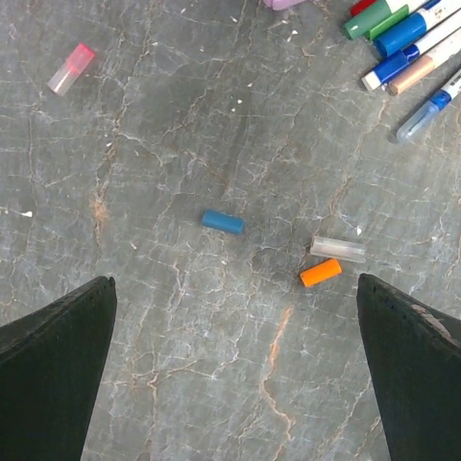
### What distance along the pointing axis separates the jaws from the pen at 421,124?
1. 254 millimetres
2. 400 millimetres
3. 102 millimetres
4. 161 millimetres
4.

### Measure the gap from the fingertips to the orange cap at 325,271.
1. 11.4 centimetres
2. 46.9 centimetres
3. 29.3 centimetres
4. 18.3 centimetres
4.

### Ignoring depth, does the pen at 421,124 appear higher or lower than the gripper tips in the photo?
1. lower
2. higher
2.

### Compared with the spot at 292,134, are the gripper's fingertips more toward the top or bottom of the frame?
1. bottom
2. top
1.

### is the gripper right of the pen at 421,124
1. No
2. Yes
1.

